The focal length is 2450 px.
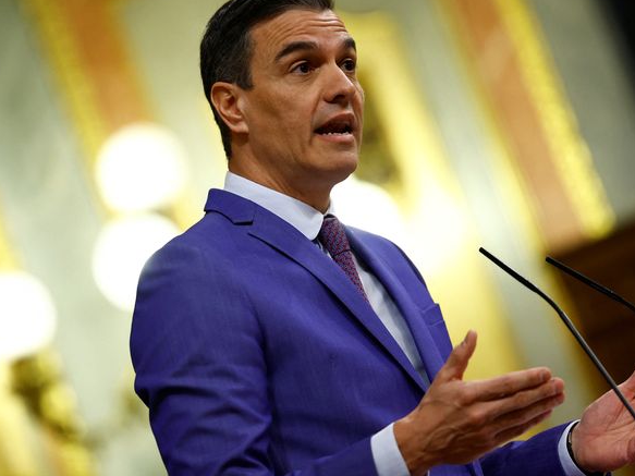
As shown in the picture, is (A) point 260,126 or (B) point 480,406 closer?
(B) point 480,406

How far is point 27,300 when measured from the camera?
9788 mm

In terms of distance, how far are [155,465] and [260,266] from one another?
7438 millimetres

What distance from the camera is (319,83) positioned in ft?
12.2

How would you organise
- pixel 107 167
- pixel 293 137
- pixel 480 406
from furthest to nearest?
pixel 107 167 > pixel 293 137 > pixel 480 406

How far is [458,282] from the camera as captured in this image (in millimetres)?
10788

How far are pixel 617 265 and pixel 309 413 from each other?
22.6 ft

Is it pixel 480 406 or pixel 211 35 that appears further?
pixel 211 35

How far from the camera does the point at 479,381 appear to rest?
275cm

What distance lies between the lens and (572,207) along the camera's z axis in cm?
1073

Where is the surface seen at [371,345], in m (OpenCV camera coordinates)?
(0.07, 0.15, 3.35)

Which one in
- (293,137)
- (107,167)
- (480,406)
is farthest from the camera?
(107,167)

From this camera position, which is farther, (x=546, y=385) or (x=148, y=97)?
(x=148, y=97)

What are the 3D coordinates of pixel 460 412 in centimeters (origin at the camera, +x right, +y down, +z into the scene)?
(16, 20, 278)

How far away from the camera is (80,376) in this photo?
1094 cm

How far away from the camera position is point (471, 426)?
279cm

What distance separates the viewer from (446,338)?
3.85 m

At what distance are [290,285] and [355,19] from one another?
7792 millimetres

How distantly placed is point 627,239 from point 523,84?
122cm

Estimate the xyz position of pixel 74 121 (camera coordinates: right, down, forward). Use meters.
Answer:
(-1.12, -0.54, 11.31)

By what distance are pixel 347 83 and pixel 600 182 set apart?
714 centimetres

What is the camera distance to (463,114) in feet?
35.8

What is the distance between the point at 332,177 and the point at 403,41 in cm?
740
